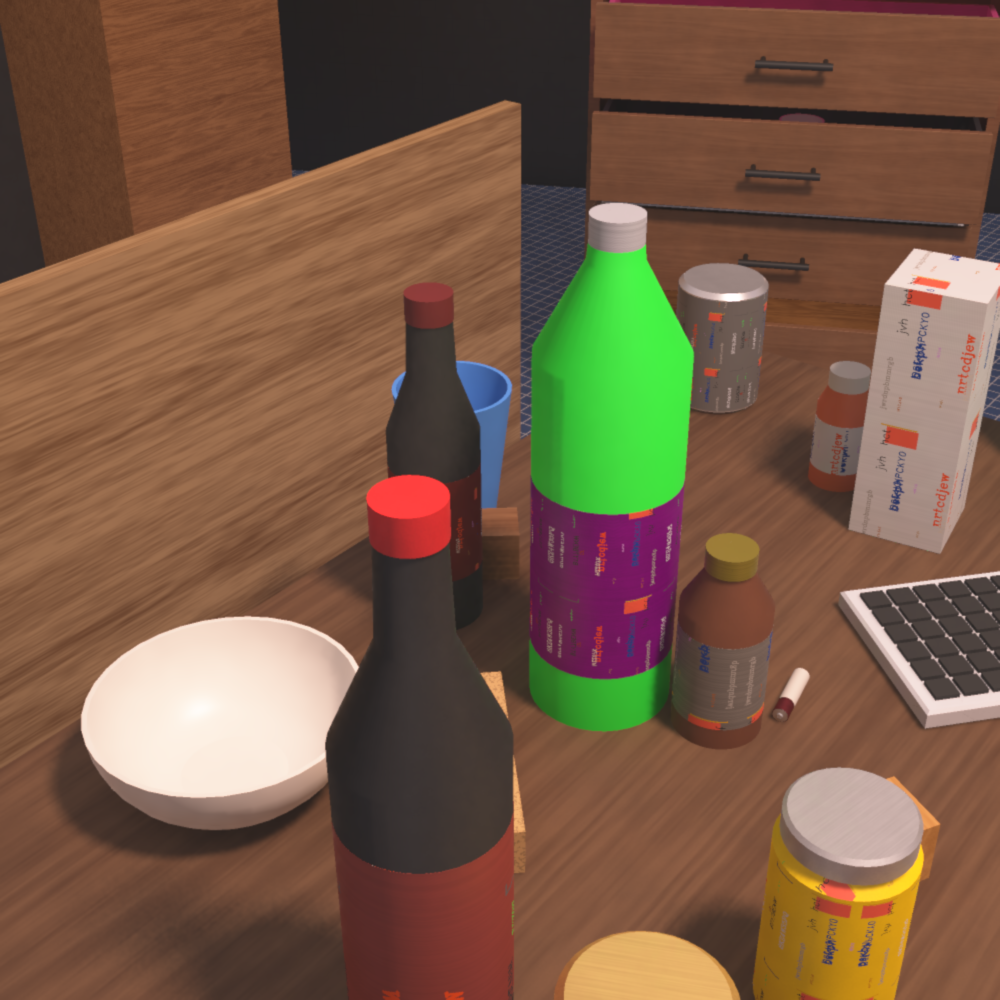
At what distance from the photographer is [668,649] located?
848 mm

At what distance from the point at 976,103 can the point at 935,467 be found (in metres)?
1.161

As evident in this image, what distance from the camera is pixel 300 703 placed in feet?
2.782

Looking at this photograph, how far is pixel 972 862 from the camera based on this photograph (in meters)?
0.758

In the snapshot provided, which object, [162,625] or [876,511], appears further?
[162,625]

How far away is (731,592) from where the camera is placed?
79.0 centimetres

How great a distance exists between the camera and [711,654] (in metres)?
0.802

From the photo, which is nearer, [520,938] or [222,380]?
[520,938]

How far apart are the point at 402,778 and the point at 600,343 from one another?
28.4 centimetres

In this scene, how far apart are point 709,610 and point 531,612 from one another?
11.3 centimetres

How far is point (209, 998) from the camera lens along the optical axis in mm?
685

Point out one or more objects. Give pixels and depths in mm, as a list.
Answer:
- box (926, 398): 960 mm
- jar (839, 889): 602 mm

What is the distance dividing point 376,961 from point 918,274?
60.1 cm

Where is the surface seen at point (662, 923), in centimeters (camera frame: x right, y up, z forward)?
(8.4, -21.8, 72.4)

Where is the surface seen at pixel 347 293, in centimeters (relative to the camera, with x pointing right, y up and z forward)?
(-13.7, 18.5, 126.1)

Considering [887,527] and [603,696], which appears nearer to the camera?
[603,696]

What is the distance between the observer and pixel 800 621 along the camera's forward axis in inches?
37.17

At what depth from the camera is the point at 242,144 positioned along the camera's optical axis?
2711mm
